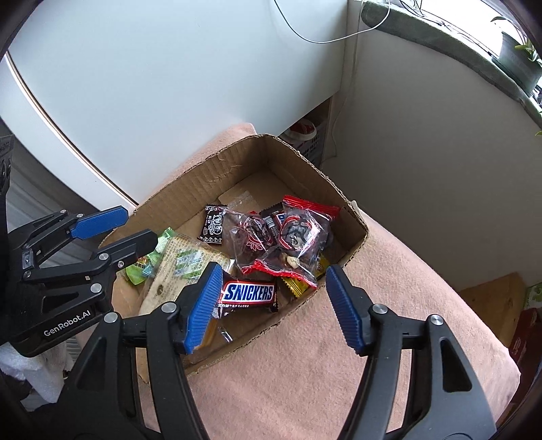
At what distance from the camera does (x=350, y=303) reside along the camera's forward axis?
80 mm

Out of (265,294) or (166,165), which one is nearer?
(265,294)

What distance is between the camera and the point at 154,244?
137 millimetres

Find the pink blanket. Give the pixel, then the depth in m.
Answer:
(338,355), 0.171 m

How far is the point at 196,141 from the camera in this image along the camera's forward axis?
307 millimetres

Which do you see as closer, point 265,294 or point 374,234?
point 265,294

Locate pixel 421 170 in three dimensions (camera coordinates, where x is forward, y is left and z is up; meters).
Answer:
(0.524, -0.467, 0.138)

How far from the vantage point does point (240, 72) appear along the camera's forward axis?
275 mm

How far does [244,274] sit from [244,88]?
0.30 metres

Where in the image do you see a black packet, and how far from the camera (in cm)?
[214, 225], 23.3 cm

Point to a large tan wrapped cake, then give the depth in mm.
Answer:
[176,274], 185 mm

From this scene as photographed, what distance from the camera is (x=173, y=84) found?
8.26 inches

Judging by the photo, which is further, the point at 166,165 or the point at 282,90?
the point at 282,90

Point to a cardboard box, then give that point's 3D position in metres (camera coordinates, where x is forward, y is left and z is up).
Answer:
[189, 193], at (0.227, 0.095, 0.024)

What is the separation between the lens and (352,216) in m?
0.17

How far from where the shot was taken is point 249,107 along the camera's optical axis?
34.6 cm

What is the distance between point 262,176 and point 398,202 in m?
0.67

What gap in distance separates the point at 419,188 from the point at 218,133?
640 millimetres

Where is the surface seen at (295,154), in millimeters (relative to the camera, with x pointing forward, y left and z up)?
(203, -24, 59)

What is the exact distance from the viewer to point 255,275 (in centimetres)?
18.3

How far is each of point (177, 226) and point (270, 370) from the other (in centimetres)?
20.1
